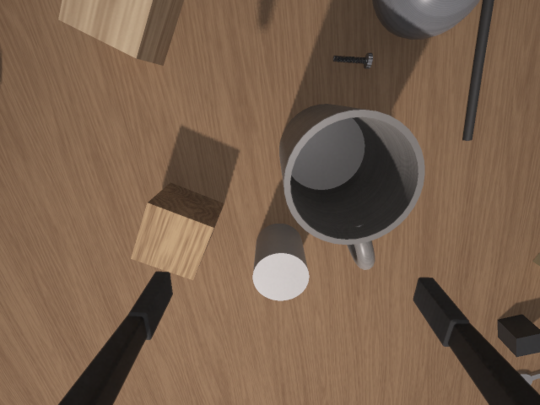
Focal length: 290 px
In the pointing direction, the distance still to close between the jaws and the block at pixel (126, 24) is 75 millimetres.
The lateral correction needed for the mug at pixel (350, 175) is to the right.
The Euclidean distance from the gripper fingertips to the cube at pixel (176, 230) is 100 millimetres.
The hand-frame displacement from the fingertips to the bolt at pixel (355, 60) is 45 millimetres right, 91 millimetres up and 111 millimetres forward.
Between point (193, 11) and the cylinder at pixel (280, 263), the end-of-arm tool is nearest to the cylinder at pixel (280, 263).
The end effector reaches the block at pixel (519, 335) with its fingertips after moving 206 millimetres right, 124 millimetres down and 94 millimetres forward.
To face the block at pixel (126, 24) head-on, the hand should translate 84 millimetres left and 105 millimetres up.
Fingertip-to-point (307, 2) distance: 172 millimetres.
